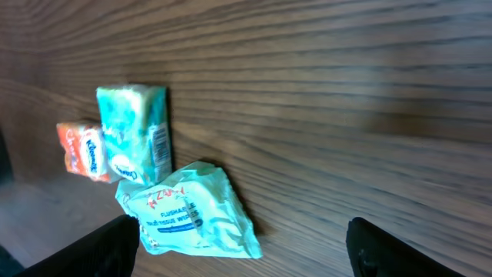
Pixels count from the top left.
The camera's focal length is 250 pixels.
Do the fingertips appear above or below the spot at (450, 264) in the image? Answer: Above.
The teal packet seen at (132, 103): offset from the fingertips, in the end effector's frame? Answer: Left by 7.7 cm, up by 2.1 cm, forward by 9.3 cm.
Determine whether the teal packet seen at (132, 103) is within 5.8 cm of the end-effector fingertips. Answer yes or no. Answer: No.
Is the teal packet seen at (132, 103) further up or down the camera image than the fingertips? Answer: Up.
